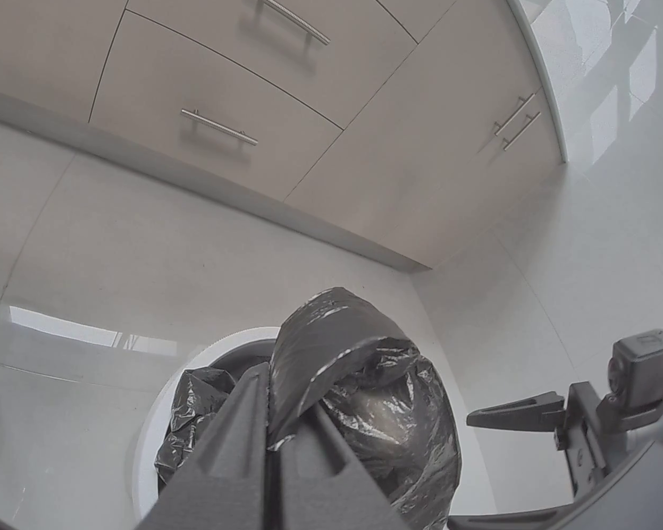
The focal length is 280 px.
Compute the norm of the vector from point (282, 206) to point (76, 235).
A: 49.9 cm
B: 23.9 cm
C: 104.5 cm
Answer:
A
Point (282, 206) is how far from the camera?
A: 36.7 cm
B: 72.2 cm
Answer:
B
Which is the more distant of point (159, 174) and point (152, 132)?
A: point (152, 132)
B: point (159, 174)
Answer:
B
Estimate depth: point (181, 124).
A: 4.4 cm
B: 40.6 cm
C: 9.2 cm
D: 19.4 cm
Answer:
B
Please tell me the depth of point (163, 228) as seen from the camera.
A: 22.1 cm
B: 10.1 cm
C: 4.6 cm
D: 48.5 cm
Answer:
D
closer one? point (351, 265) / point (76, 235)
A: point (351, 265)
B: point (76, 235)
Answer:
B
Distance, point (181, 124) to point (163, 228)?
A: 36.7 cm
B: 21.4 cm
Answer:
B
